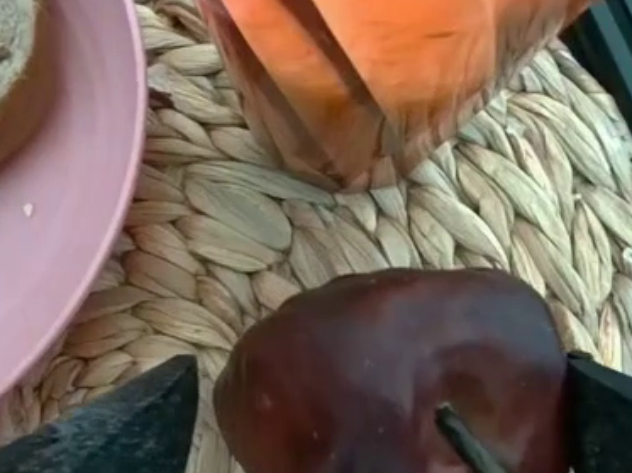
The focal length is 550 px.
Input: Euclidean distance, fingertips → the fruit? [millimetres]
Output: Roughly 28 mm
